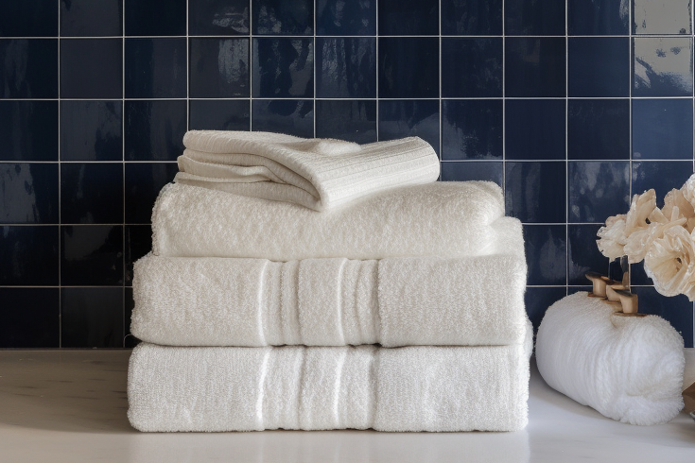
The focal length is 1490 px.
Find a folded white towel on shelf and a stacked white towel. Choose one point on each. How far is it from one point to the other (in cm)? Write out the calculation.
Folded white towel on shelf: at (328, 389), depth ~ 146.3 cm
Stacked white towel: at (328, 292), depth ~ 146.4 cm
Difference in the image plane ~ 9.6 cm
Depth difference = 146.4 - 146.3 = 0.1 cm
Total distance = sqrt(difference in the image plane**2 + depth difference**2) = sqrt(9.6**2 + 0.1**2) = 9.6 cm
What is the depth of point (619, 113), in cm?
179.9
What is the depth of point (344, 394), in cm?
146.4
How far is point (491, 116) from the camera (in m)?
1.797
